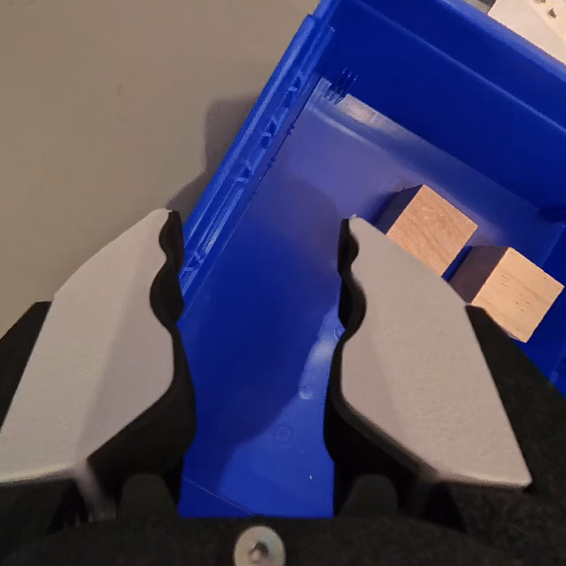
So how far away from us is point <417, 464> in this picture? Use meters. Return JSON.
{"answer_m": 0.066}
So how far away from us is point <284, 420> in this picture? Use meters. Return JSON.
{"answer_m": 0.283}
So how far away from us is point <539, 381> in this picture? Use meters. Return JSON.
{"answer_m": 0.079}
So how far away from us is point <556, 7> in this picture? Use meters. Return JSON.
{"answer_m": 0.271}
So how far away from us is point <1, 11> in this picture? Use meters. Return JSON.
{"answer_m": 0.240}
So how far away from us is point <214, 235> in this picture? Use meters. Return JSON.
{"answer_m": 0.189}
